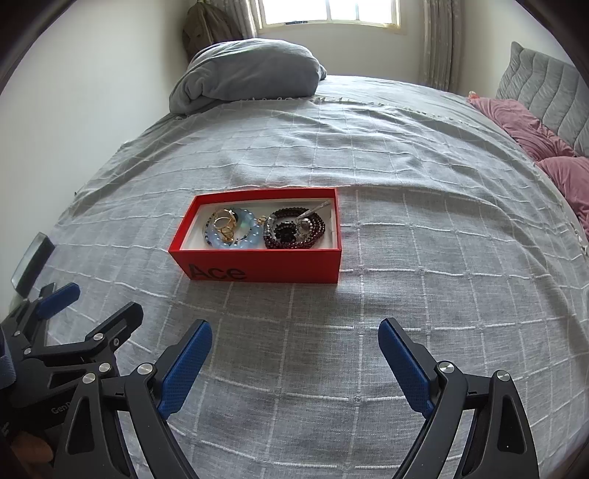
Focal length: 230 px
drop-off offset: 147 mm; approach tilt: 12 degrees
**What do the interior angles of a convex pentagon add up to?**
The interior angles of a convex pentagon add up to 540 degrees.

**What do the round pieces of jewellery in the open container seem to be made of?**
They seem to be made mostly of strung beads.

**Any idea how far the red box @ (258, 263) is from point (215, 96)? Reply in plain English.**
The distance is about 74 centimetres.

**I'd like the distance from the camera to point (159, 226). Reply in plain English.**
Estimated at 32 centimetres.

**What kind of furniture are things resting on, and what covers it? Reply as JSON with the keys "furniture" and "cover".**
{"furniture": "bed", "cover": "grey checked bedspread"}

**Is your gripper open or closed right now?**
It is open.

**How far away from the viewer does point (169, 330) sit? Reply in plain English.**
It's roughly 22 centimetres from the lens.

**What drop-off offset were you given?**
147 mm

